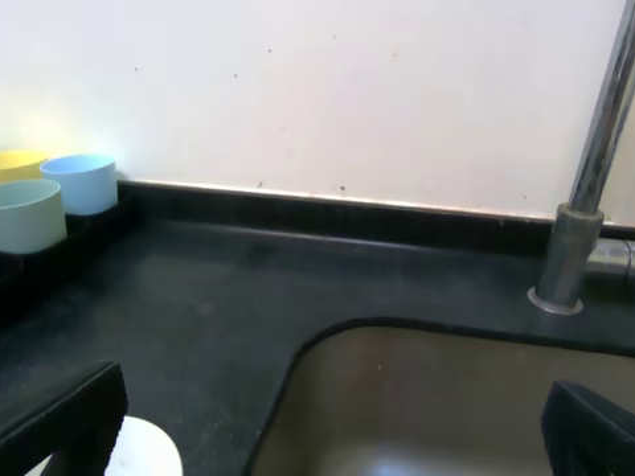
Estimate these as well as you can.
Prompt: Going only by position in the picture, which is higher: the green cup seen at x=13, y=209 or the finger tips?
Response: The green cup seen at x=13, y=209

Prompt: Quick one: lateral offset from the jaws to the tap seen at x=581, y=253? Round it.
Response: Right: 21 centimeters

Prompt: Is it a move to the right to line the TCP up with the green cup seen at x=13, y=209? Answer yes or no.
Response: No

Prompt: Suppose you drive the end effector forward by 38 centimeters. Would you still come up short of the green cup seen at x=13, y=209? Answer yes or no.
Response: No

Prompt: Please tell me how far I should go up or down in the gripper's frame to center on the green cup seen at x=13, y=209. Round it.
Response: Down: 8 centimeters

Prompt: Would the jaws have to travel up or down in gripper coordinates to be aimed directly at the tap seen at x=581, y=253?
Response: Down

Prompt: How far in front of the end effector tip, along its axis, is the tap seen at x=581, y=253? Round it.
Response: Around 26 centimeters

